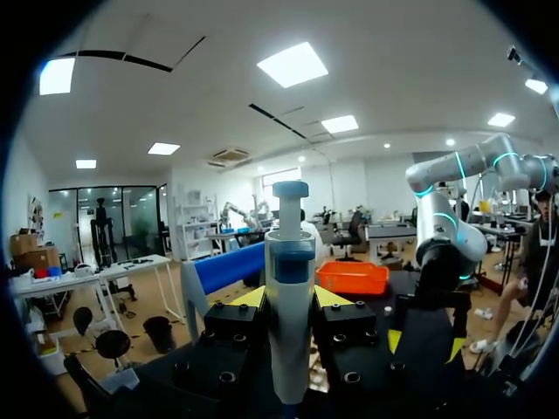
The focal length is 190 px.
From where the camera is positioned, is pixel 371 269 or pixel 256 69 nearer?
pixel 371 269

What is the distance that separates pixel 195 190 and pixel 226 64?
390.0 centimetres

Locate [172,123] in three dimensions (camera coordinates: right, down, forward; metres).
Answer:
(-1.831, -1.502, 2.232)

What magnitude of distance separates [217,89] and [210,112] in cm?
56.0

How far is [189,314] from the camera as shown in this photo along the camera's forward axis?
31.3 cm

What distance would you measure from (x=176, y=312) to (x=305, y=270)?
2.427 metres

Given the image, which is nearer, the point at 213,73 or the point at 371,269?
the point at 371,269

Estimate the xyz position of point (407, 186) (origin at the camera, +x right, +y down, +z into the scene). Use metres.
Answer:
(3.414, -0.916, 4.477)

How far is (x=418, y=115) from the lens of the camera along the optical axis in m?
2.349

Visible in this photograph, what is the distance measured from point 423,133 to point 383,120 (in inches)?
43.04

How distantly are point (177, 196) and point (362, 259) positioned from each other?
15.254 feet

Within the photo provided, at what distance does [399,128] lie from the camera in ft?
10.054

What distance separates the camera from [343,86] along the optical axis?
190.0cm

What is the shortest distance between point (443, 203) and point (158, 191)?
640.7 cm

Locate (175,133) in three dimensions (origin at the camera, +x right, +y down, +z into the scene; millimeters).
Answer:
(-1984, -1493, 2595)

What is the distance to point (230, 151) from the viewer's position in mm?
3924

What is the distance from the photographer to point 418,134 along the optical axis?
298.5 cm

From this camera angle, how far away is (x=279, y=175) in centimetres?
611.5

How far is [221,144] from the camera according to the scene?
3.511m

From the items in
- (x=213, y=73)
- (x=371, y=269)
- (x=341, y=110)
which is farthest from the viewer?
(x=341, y=110)

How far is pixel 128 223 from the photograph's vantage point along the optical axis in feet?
13.121

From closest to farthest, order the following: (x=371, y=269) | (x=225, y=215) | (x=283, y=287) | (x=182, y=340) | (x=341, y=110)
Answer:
(x=283, y=287) → (x=371, y=269) → (x=182, y=340) → (x=341, y=110) → (x=225, y=215)

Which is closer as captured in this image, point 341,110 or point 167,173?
point 341,110
